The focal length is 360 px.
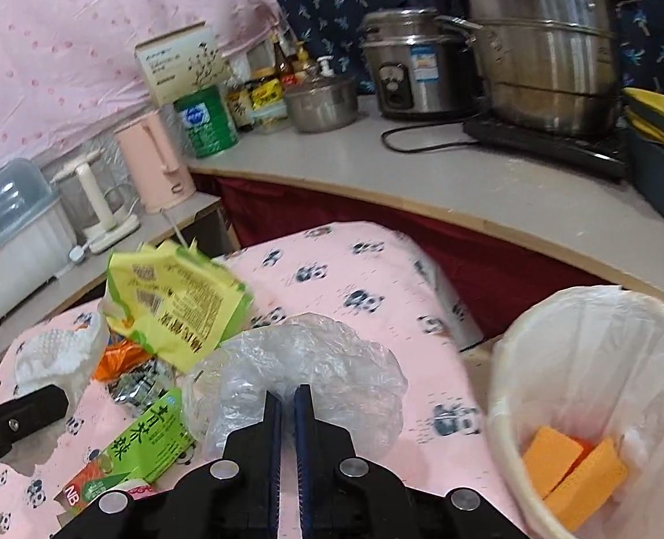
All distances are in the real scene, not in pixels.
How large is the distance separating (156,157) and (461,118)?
2.275ft

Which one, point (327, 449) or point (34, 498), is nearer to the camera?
point (327, 449)

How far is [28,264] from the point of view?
0.590 m

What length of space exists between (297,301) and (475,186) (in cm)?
27.4

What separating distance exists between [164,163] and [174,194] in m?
0.086

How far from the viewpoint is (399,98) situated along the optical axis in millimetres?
692

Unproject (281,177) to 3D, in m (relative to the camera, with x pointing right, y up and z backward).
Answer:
(-0.086, 0.163, -0.614)

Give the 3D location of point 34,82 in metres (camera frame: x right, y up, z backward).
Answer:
(-0.750, 0.539, -0.602)

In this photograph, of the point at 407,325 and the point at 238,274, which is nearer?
the point at 407,325

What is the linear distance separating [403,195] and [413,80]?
0.370 m

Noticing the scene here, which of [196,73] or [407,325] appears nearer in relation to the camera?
[407,325]

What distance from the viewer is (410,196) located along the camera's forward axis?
43.8cm

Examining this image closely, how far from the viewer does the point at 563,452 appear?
0.314 metres

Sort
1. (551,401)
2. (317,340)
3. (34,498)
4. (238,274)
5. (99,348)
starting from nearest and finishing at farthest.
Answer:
(317,340) → (99,348) → (34,498) → (551,401) → (238,274)

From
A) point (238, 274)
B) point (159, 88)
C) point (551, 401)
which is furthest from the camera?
point (159, 88)

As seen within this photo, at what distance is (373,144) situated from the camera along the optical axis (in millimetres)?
646

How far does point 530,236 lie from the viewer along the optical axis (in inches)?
13.05

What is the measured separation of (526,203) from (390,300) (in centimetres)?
21.8

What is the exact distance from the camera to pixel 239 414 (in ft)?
0.395

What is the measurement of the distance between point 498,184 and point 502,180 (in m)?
0.015

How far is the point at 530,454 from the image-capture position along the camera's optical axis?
33.5 cm

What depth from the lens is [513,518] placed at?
15.4 centimetres

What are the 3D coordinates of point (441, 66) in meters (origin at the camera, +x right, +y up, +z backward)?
(0.234, 0.419, -0.627)
